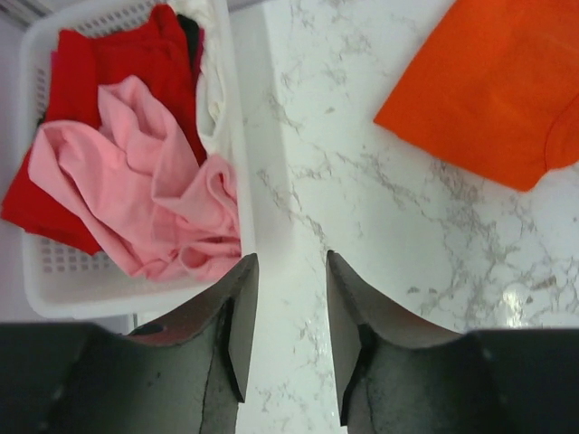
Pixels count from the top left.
(1) Work out how far the red shirt at (109, 54) is from the spot at (39, 62). Use centimetres. A rough figure will do. Number only.
Solution: 11
(2) Which sits in front relative to the camera, the spot at (39, 62) or the spot at (229, 57)?
Solution: spot at (229, 57)
(3) Would you say the red shirt at (109, 54) or the spot at (270, 49) is farther from the camera?
Solution: spot at (270, 49)
(4) What is the depth separation between the spot at (475, 169) and the spot at (377, 30), the farther of the two (centimetres)? A rough figure will do. Number only.
Solution: 7
(5) Is the spot at (371, 41) nearer than 20 centimeters to the camera or not? Reply YES or NO.
Solution: NO
